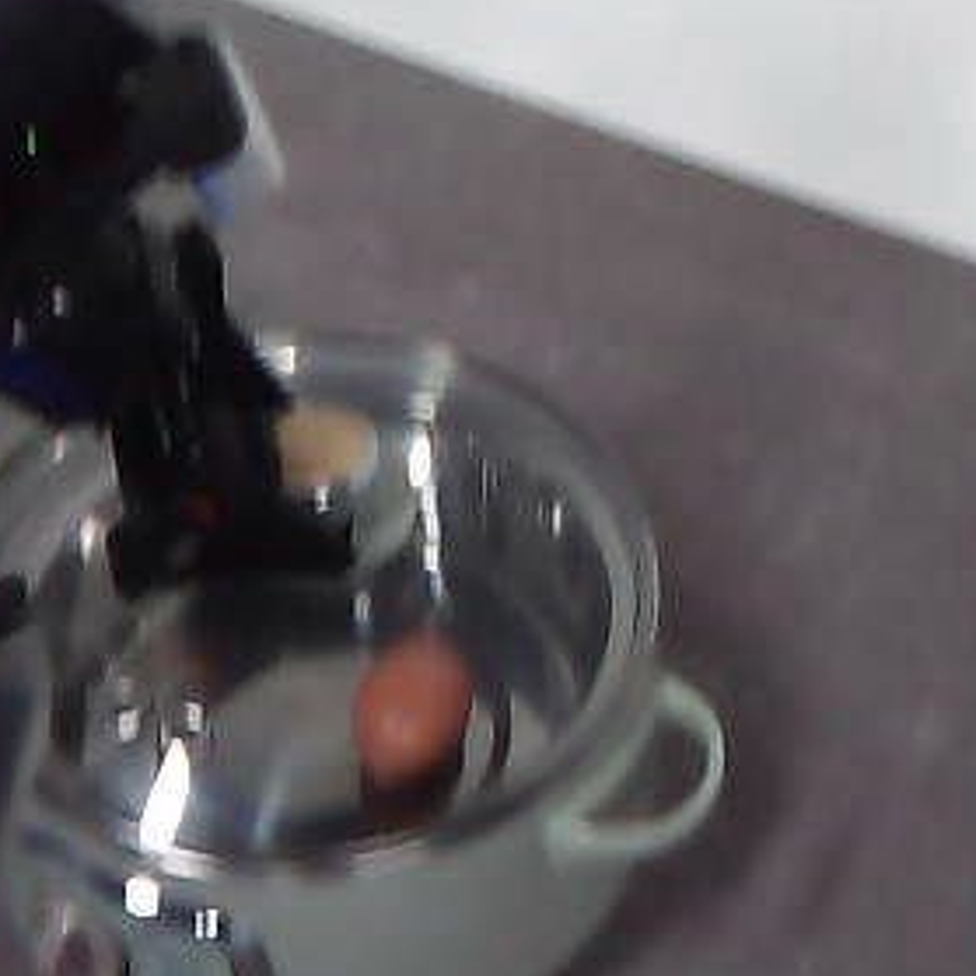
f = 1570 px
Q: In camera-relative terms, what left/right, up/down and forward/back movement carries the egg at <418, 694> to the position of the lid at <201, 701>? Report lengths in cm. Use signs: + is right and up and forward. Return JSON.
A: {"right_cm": -9.2, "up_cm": -1.6, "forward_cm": 5.6}
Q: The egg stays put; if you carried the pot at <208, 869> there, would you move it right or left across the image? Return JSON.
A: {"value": "right"}
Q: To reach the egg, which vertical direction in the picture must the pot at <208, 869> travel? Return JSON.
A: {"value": "up"}
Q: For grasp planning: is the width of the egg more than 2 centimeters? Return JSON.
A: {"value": true}
